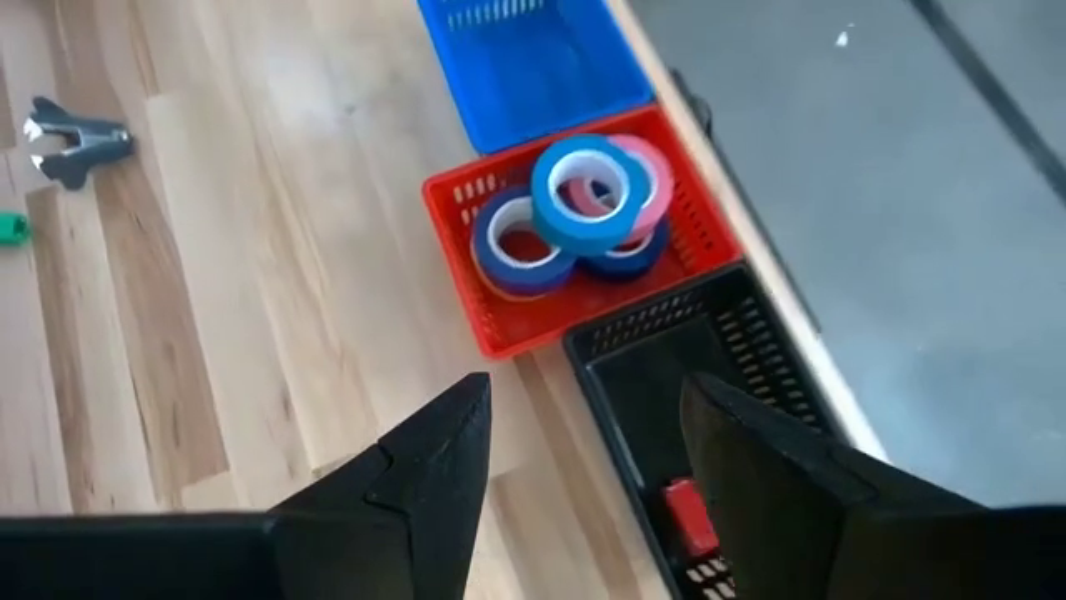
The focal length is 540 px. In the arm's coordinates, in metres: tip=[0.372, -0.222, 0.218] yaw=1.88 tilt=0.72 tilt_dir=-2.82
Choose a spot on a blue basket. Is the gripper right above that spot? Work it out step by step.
Blue basket: at (542, 69)
Going straight down, the gripper lands at: (564, 464)
Offset right in the picture ≈ -0.014 m
Offset up in the picture ≈ 0.281 m
Picture right, in the arm's axes = (cos(yaw), sin(yaw)) = (cos(1.88), sin(1.88)) = (-0.304, 0.953)
Picture up, in the arm's axes = (-sin(yaw), cos(yaw)) = (-0.953, -0.304)
Move = offset right × picture right + offset up × picture up = -0.014 × (-0.304, 0.953) + 0.281 × (-0.953, -0.304) = (-0.264, -0.099) m
Target = tip + move = (0.372, -0.222) + (-0.264, -0.099) = (0.108, -0.321) m
Distance to move = √((-0.264)² + (-0.099)²) = 0.282 m
Lined up (within 0.02 m)? 0.282 ≥ 0.02, so no
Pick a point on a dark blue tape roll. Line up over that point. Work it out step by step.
Dark blue tape roll: at (620, 265)
Going straight down, the gripper lands at: (564, 464)
Offset right in the picture ≈ 0.035 m
Offset up in the picture ≈ 0.115 m
Picture right, in the arm's axes = (cos(yaw), sin(yaw)) = (cos(1.88), sin(1.88)) = (-0.304, 0.953)
Picture up, in the arm's axes = (-sin(yaw), cos(yaw)) = (-0.953, -0.304)
Move = offset right × picture right + offset up × picture up = 0.035 × (-0.304, 0.953) + 0.115 × (-0.953, -0.304) = (-0.120, -0.002) m
Target = tip + move = (0.372, -0.222) + (-0.120, -0.002) = (0.252, -0.224) m
Distance to move = √((-0.120)² + (-0.002)²) = 0.120 m
Lined up before moving (within 0.02 m)? 0.120 ≥ 0.02, so no
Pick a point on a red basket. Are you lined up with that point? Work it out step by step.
Red basket: at (517, 325)
Going straight down, the gripper lands at: (564, 464)
Offset right in the picture ≈ -0.030 m
Offset up in the picture ≈ 0.084 m
Picture right, in the arm's axes = (cos(yaw), sin(yaw)) = (cos(1.88), sin(1.88)) = (-0.304, 0.953)
Picture up, in the arm's axes = (-sin(yaw), cos(yaw)) = (-0.953, -0.304)
Move = offset right × picture right + offset up × picture up = -0.030 × (-0.304, 0.953) + 0.084 × (-0.953, -0.304) = (-0.071, -0.054) m
Target = tip + move = (0.372, -0.222) + (-0.071, -0.054) = (0.301, -0.276) m
Distance to move = √((-0.071)² + (-0.054)²) = 0.089 m
Lined up (within 0.02 m)? 0.089 ≥ 0.02, so no
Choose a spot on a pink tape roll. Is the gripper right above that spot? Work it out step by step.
Pink tape roll: at (635, 144)
Going straight down, the gripper lands at: (564, 464)
Offset right in the picture ≈ 0.043 m
Offset up in the picture ≈ 0.180 m
Picture right, in the arm's axes = (cos(yaw), sin(yaw)) = (cos(1.88), sin(1.88)) = (-0.304, 0.953)
Picture up, in the arm's axes = (-sin(yaw), cos(yaw)) = (-0.953, -0.304)
Move = offset right × picture right + offset up × picture up = 0.043 × (-0.304, 0.953) + 0.180 × (-0.953, -0.304) = (-0.185, -0.014) m
Target = tip + move = (0.372, -0.222) + (-0.185, -0.014) = (0.187, -0.236) m
Distance to move = √((-0.185)² + (-0.014)²) = 0.186 m
Lined up (within 0.02 m)? 0.186 ≥ 0.02, so no
